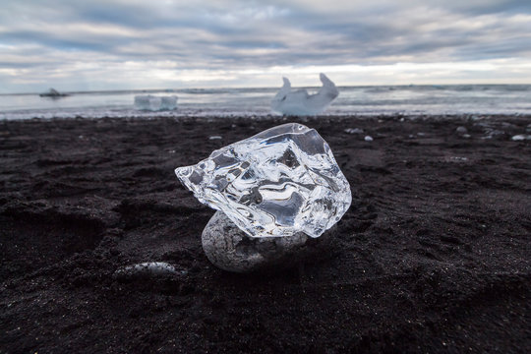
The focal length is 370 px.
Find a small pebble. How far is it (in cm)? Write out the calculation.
Location: (146, 269)
Edges: (114, 273), (174, 267)
Apparent size = sqrt((174 - 114)^2 + (273 - 267)^2) = 60 px
Real size ≈ 9.3 cm
Distance from the camera = focal length * real size / apparent size = 370 * 9.3 / 60 = 57.4 cm
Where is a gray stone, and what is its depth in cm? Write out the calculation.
Location: (257, 248)
Edges: (203, 244), (328, 248)
Apparent size = sqrt((328 - 203)^2 + (248 - 244)^2) = 125 px
Real size ≈ 18.8 cm
Distance from the camera = focal length * real size / apparent size = 370 * 18.8 / 125 = 55.6 cm
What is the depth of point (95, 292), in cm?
54.2
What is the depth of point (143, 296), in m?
0.53
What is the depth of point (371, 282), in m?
0.55
